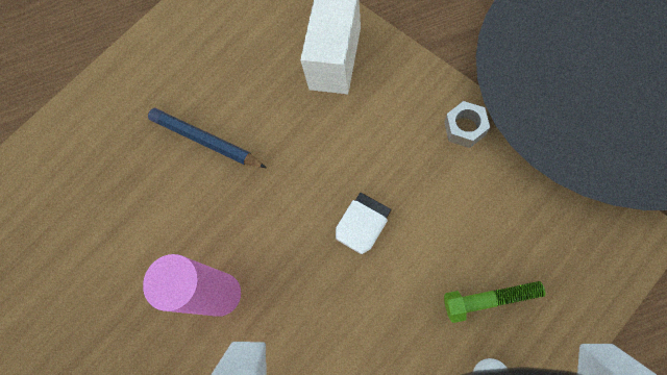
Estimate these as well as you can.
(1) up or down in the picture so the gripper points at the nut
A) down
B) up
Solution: B
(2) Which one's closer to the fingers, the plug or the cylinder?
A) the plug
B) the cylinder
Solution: B
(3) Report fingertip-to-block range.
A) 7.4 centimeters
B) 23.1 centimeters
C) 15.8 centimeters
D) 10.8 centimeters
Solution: B
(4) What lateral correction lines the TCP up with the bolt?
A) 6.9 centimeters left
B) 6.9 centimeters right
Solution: B
